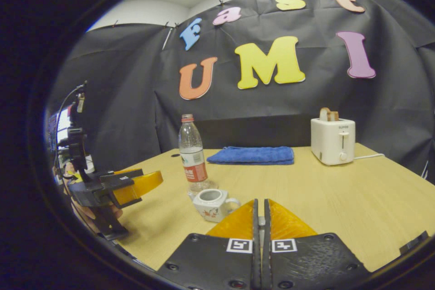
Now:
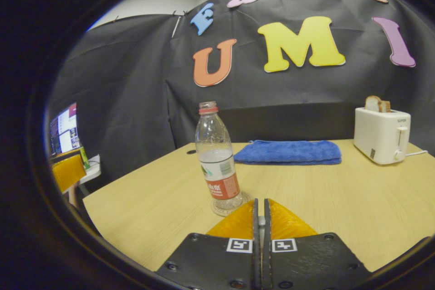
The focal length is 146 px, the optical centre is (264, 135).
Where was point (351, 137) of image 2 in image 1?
[310, 144]
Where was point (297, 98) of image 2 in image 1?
[262, 111]
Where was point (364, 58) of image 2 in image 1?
[322, 74]
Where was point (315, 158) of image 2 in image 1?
[271, 159]
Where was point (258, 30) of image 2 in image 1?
[235, 51]
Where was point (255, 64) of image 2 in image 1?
[230, 81]
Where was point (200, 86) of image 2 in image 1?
[184, 99]
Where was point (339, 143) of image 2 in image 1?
[297, 148]
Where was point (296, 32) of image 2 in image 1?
[266, 53]
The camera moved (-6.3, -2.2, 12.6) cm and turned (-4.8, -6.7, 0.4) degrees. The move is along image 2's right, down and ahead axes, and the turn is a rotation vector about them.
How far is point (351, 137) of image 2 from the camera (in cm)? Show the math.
Same point in image 1: (310, 144)
Lens distortion: too large to triangulate
Depth by eye ≈ 55.9 cm
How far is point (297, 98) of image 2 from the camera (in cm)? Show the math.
Same point in image 1: (262, 111)
Lens distortion: too large to triangulate
Depth by eye ≈ 59.2 cm
